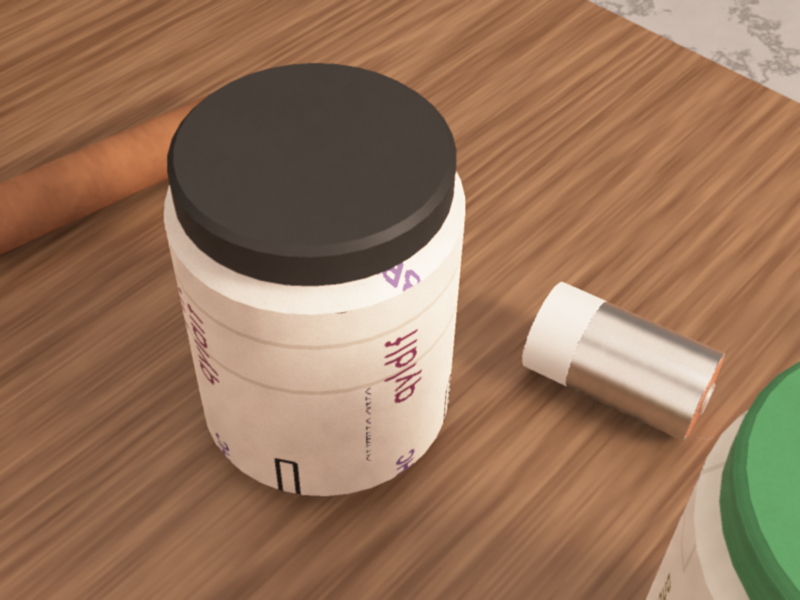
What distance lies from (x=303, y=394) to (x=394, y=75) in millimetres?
239

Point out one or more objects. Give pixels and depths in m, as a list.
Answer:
- battery (622, 360): 0.354 m

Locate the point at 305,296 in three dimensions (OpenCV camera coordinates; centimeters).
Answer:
(-2.4, -0.1, 27.6)

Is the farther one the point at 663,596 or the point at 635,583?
the point at 635,583

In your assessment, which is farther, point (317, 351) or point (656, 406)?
point (656, 406)

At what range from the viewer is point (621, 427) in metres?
0.372

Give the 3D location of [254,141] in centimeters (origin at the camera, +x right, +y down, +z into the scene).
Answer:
(-4.0, -4.3, 29.0)

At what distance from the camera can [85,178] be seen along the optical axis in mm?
418

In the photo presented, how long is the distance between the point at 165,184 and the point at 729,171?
9.51 inches

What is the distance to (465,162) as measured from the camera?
0.461m

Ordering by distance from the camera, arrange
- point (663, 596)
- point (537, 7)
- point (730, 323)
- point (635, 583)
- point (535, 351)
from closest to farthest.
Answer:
point (663, 596) → point (635, 583) → point (535, 351) → point (730, 323) → point (537, 7)

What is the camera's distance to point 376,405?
31.4 centimetres

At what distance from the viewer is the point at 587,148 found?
0.469 meters

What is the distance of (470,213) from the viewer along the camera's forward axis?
441mm

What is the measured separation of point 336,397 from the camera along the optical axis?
1.001ft

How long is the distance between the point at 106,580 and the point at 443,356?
0.126m

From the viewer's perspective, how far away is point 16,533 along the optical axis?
13.43 inches

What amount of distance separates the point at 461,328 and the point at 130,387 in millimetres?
123
